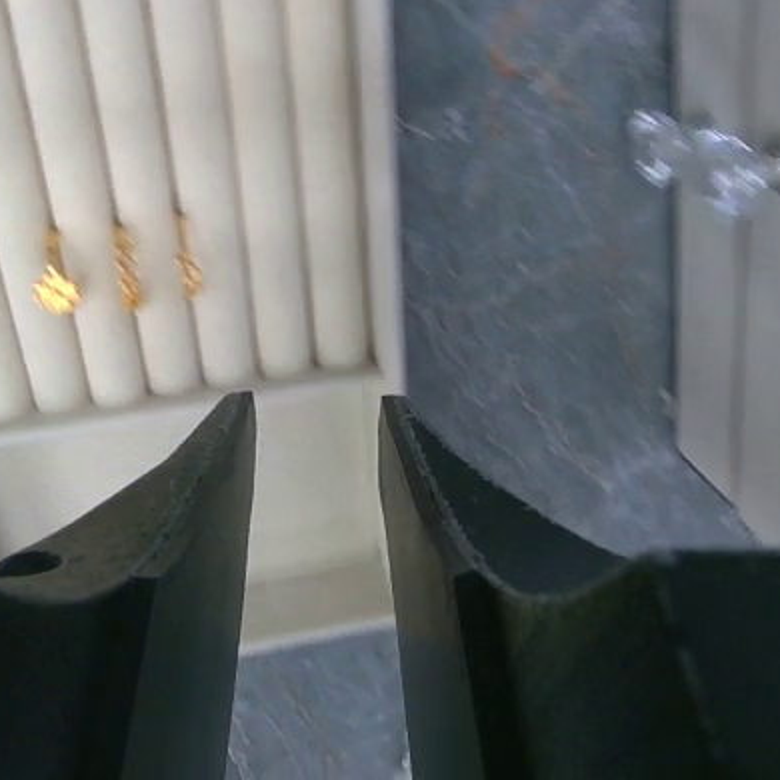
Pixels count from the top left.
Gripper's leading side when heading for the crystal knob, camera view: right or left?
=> Right.
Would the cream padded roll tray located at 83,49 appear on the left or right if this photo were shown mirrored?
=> Right.
